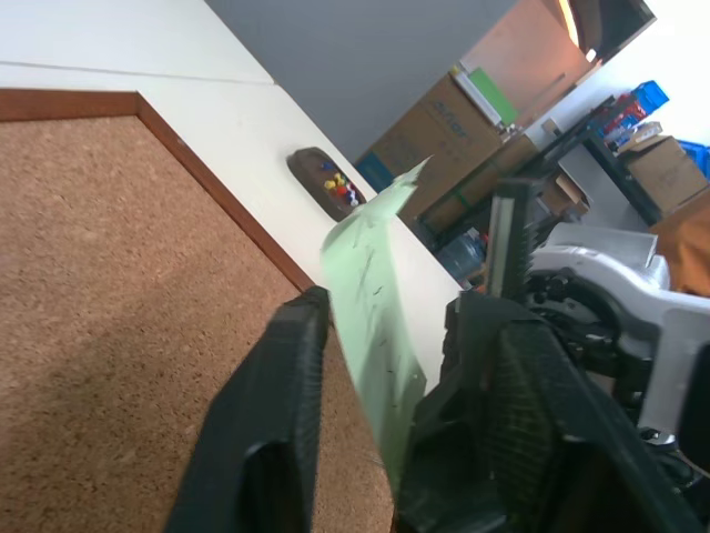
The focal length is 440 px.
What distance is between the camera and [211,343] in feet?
0.653

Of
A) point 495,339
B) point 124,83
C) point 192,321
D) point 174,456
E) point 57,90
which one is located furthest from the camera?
point 124,83

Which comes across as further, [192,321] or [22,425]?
[192,321]

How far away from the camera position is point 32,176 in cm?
18.3

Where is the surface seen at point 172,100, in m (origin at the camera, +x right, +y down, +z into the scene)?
(-0.140, -0.129, 0.332)

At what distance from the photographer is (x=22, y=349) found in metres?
0.139

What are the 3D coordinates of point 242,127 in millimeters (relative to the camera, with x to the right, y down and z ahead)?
(-106, -133, 407)

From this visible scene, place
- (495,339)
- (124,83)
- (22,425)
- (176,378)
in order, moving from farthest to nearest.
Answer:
(124,83) > (176,378) > (22,425) > (495,339)

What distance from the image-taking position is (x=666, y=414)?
128 millimetres

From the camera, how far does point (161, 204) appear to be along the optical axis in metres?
0.234

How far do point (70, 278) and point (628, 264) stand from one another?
21.1cm

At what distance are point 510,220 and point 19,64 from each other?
0.259 metres

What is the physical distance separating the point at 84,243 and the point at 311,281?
5.73 inches

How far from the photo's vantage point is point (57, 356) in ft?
0.475

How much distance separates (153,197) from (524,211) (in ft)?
0.619

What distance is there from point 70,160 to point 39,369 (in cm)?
11.1

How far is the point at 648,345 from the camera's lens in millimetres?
133

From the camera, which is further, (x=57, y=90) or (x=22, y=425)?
(x=57, y=90)

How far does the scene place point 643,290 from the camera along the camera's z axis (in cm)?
14.1

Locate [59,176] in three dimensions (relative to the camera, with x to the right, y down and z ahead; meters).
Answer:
(-0.132, -0.042, 0.193)

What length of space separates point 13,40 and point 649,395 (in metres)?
0.337

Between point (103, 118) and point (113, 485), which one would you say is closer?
point (113, 485)

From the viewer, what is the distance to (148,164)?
246 millimetres
